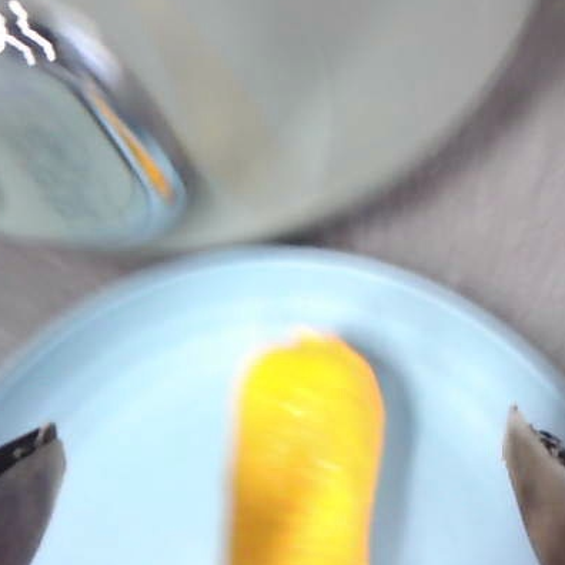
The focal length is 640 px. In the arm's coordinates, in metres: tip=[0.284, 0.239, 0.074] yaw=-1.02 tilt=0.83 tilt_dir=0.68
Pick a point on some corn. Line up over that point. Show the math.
Corn: at (306, 477)
Spot straight below the gripper: (307, 480)
Offset right in the picture: about -0.001 m
Offset up in the picture: about 0.001 m
Picture right, in the arm's axes = (cos(yaw), sin(yaw)) = (cos(-1.02), sin(-1.02)) = (0.523, -0.852)
Picture up, in the arm's axes = (-sin(yaw), cos(yaw)) = (0.852, 0.523)
Move = offset right * picture right + offset up * picture up = -0.001 * (0.523, -0.852) + 0.001 * (0.852, 0.523) = (0.000, 0.001) m
Target = tip + move = (0.284, 0.239) + (0.000, 0.001) = (0.284, 0.240) m
Length of the move = sqrt(0.000^2 + 0.001^2) = 0.001 m
Lined up before the move (within 0.02 m)? 0.001 < 0.02, so yes
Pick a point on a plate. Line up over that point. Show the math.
Plate: at (123, 407)
Spot straight below the gripper: (307, 480)
Offset right in the picture: about -0.063 m
Offset up in the picture: about 0.029 m
Picture right, in the arm's axes = (cos(yaw), sin(yaw)) = (cos(-1.02), sin(-1.02)) = (0.523, -0.852)
Picture up, in the arm's axes = (-sin(yaw), cos(yaw)) = (0.852, 0.523)
Move = offset right * picture right + offset up * picture up = -0.063 * (0.523, -0.852) + 0.029 * (0.852, 0.523) = (-0.008, 0.069) m
Target = tip + move = (0.284, 0.239) + (-0.008, 0.069) = (0.276, 0.308) m
Length of the move = sqrt((-0.008)^2 + 0.069^2) = 0.069 m
Lined up before the move (within 0.02 m)? 0.069 >= 0.02, so no
